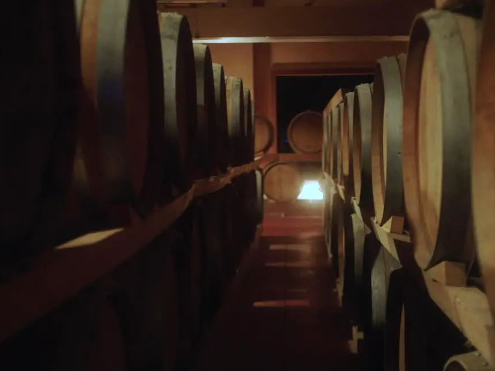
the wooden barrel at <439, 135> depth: 1.99 meters
